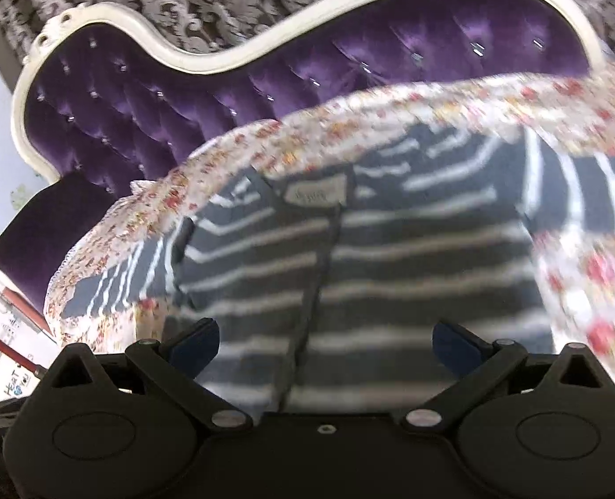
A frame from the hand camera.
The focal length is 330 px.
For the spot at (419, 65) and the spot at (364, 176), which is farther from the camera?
the spot at (419, 65)
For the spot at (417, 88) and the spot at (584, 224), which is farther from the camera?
the spot at (417, 88)
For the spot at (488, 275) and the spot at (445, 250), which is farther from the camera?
the spot at (445, 250)
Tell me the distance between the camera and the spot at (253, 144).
about 0.549 m
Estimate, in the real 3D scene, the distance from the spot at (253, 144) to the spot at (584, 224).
about 0.502 m
